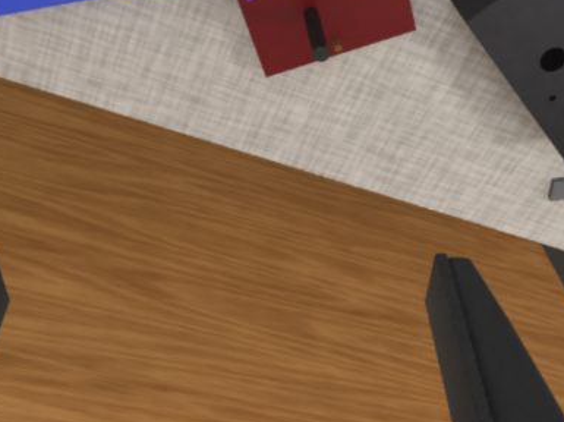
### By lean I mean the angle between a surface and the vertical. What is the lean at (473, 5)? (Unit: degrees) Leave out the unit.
1

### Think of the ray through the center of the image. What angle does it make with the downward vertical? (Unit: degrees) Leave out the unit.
39

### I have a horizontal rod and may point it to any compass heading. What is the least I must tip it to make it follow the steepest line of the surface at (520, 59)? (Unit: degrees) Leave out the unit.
0

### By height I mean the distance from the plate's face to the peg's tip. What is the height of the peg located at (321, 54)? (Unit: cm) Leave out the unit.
6.8

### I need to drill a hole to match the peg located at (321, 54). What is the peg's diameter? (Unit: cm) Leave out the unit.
1.1

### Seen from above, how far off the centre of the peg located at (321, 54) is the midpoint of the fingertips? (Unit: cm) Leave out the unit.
12.4

